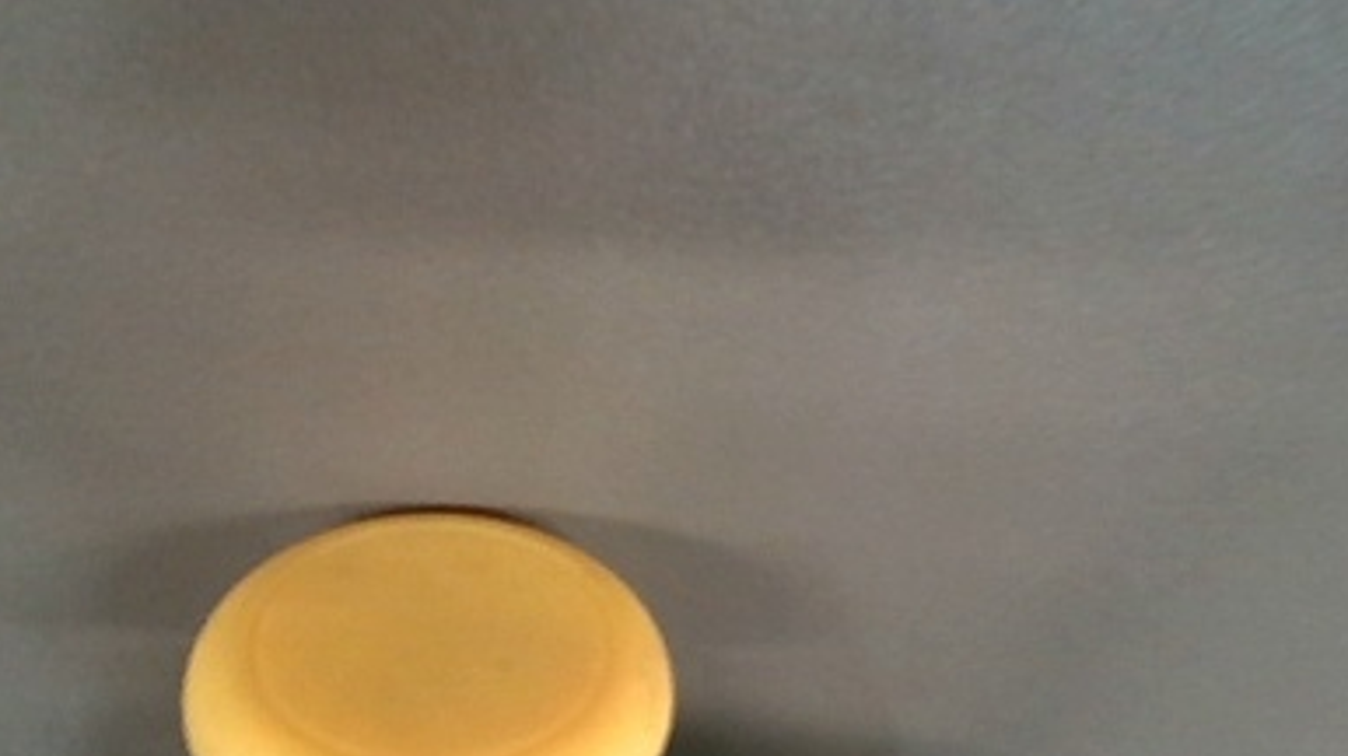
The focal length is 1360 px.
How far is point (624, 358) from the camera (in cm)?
12.0
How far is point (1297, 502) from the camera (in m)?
0.135
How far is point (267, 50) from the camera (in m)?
0.104
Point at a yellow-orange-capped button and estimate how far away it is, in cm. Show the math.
Pixel: (425, 687)
Endpoints: (183, 693), (670, 693)
Apparent size = 670 - 183 = 487 px
Physical size: about 3.9 cm
Distance = focal length * physical size / apparent size = 1360 * 3.9 / 487 = 10.9 cm
